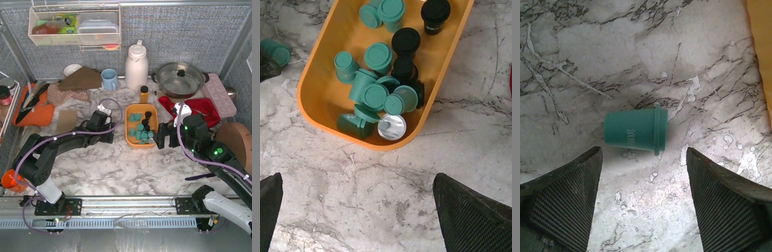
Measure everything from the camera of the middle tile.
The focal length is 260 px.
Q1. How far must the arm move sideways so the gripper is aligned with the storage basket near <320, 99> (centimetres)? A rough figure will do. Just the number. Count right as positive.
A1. -5

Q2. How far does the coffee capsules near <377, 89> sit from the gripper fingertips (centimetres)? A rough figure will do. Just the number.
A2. 20

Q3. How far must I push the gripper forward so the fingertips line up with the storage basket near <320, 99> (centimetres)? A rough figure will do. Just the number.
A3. 21

